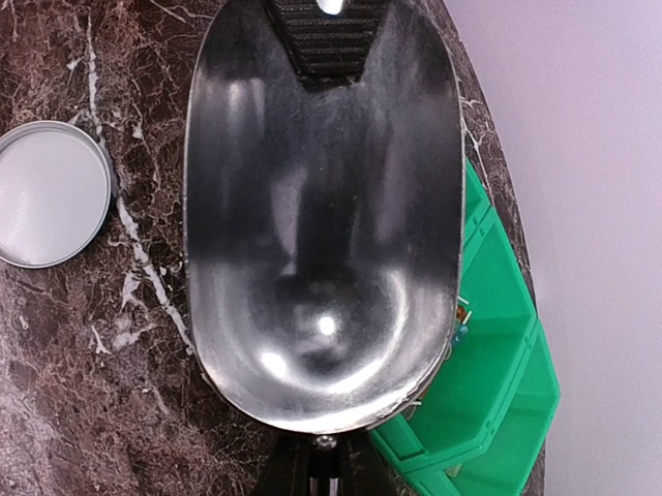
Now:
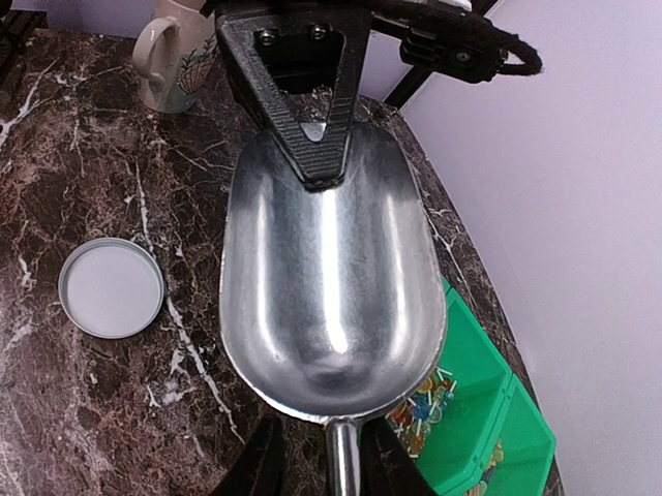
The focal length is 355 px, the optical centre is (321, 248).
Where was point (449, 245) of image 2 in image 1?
[477, 143]
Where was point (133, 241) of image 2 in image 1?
[75, 122]
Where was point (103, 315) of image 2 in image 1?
[32, 233]
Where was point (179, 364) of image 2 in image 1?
[133, 292]
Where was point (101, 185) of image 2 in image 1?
[38, 49]
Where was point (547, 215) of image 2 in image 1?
[591, 136]
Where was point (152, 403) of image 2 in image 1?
[99, 349]
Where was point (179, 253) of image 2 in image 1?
[137, 134]
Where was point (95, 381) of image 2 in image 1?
[26, 326]
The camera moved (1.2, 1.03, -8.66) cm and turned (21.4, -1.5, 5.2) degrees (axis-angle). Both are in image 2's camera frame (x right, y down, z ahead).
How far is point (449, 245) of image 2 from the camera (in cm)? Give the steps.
In image 1: (477, 143)
Lens distortion: too large to triangulate
Depth by eye ≈ 53.7 cm
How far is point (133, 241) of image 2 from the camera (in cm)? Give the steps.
In image 1: (75, 122)
Lens distortion: too large to triangulate
Depth by eye ≈ 27.6 cm
